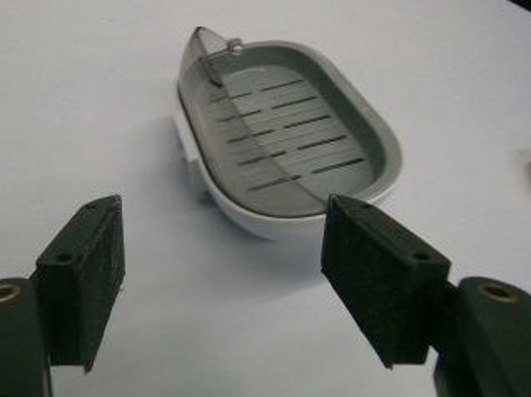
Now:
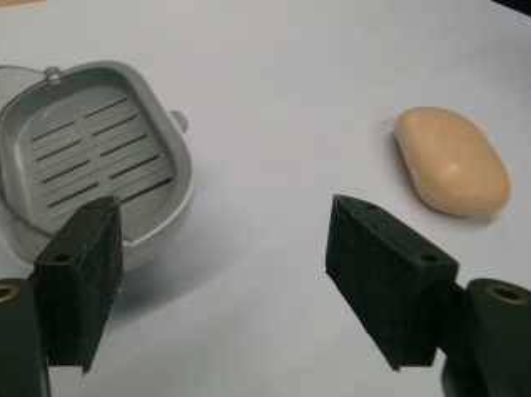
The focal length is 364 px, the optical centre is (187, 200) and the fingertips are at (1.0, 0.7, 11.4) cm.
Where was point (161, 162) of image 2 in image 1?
[349, 142]
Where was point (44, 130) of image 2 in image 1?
[220, 96]
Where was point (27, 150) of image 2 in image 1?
[205, 110]
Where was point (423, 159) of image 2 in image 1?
out of view
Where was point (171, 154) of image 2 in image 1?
[374, 134]
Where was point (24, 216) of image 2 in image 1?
[213, 169]
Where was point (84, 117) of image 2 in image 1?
[261, 90]
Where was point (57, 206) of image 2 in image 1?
[246, 165]
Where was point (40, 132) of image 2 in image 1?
[217, 97]
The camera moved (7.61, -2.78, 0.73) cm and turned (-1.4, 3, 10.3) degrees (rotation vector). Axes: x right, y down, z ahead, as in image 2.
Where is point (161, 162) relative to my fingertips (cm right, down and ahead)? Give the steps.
In image 1: (349, 142)
Lens distortion: small
Without the rotation = (349, 142) rotated by (1.4, -3, -10.3) degrees = (314, 108)
Shift in x = 314 - 161 = 153 px
Pixels from centre = 314 - 187 = 127 px
Depth = (focal length * move right - pixels from centre * move ahead) / shift = (364 * 7.61 - 127 * 0.73) / 153 = (2770.04 - 92.71) / 153 = 2677.33 / 153 = 17.5 cm
Right of the camera = (x - centre x) * depth / focal length = (161 - 187) * 17.5 / 364 = -1.2 cm
Down from the camera = (y - centre y) * depth / focal length = (162 - 200) * 17.5 / 364 = -1.8 cm
From the fingertips = (right, down, depth) - fingertips = (-1.2, -1.8, 17.5) - (1.0, 0.7, 11.4) = (-2.2, -2.5, 6.1) cm
Between the fingers? no
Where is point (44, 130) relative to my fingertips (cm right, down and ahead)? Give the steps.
In image 1: (220, 96)
Lens distortion: small
Without the rotation = (220, 96) rotated by (1.4, -3, -10.3) degrees = (181, 84)
Shift in x = 181 - 44 = 137 px
Pixels from centre = 181 - 187 = -6 px
Depth = (focal length * move right - pixels from centre * move ahead) / shift = (364 * 7.61 - (-6) * 0.73) / 137 = (2770.04 - (-4.38)) / 137 = 2774.42 / 137 = 20.3 cm
Right of the camera = (x - centre x) * depth / focal length = (44 - 187) * 20.3 / 364 = -8.0 cm
Down from the camera = (y - centre y) * depth / focal length = (130 - 200) * 20.3 / 364 = -3.9 cm
From the fingertips = (right, down, depth) - fingertips = (-8.0, -3.9, 20.3) - (1.0, 0.7, 11.4) = (-9.0, -4.6, 8.9) cm
Between the fingers? no
